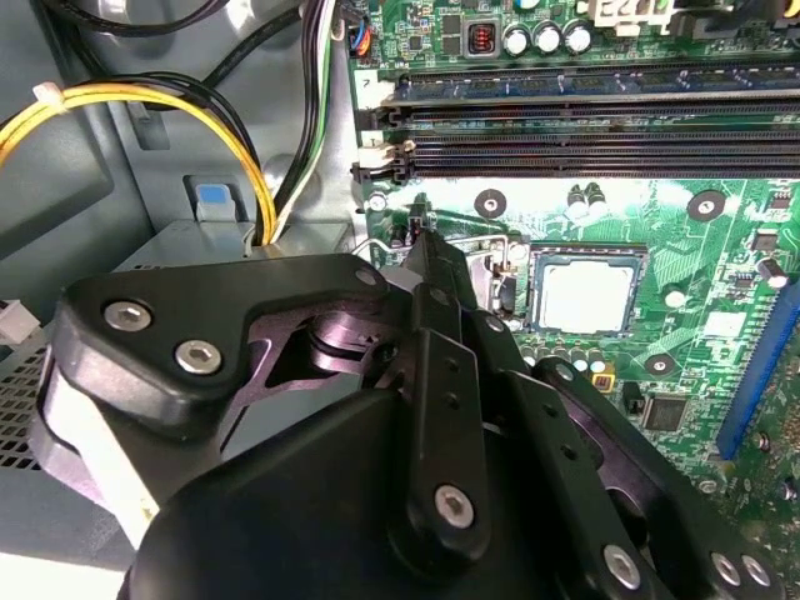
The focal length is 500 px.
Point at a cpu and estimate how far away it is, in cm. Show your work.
Position in the image: (584, 294)
Edges: (533, 292), (635, 294)
Size in the image = sqrt((635 - 533)^2 + (294 - 292)^2) = 102 px
Real size ≈ 3.9 cm
Depth = focal length * real size / size in the image = 500 * 3.9 / 102 = 19.1 cm
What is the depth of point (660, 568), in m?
0.086
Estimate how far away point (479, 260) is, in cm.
19.9
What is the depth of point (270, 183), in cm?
20.8
